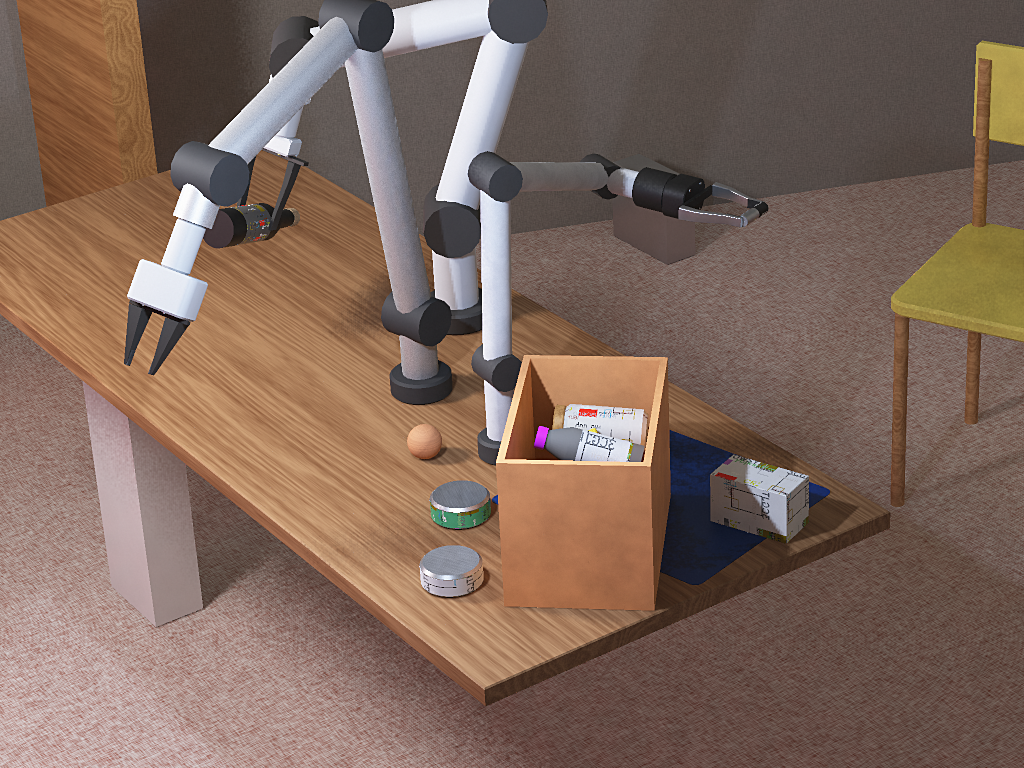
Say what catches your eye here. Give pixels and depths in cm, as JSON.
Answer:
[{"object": "box", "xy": [759, 498], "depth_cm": 356.6}, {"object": "can", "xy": [460, 505], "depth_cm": 363.9}]

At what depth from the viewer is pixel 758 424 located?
557.3 cm

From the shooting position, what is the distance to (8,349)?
6.056m

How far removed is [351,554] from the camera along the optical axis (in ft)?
11.829

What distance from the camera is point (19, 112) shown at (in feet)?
19.814

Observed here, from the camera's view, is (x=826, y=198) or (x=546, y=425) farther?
(x=826, y=198)

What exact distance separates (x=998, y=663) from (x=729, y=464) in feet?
4.371

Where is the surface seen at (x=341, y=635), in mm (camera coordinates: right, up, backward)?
(-322, -475, -4934)

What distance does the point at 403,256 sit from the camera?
3.861 metres

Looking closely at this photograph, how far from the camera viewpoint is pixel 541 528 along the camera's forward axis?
3405 mm

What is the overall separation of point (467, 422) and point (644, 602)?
586 mm

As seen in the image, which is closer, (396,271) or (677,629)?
(396,271)

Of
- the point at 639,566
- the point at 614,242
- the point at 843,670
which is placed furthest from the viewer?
the point at 614,242

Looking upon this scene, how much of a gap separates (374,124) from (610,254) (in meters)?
2.654

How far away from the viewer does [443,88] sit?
246.52 inches

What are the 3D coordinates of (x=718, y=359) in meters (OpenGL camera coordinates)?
(0.462, 0.055, -5.844)

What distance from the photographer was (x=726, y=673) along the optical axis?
187.51 inches

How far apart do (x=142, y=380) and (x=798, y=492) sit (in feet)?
3.655
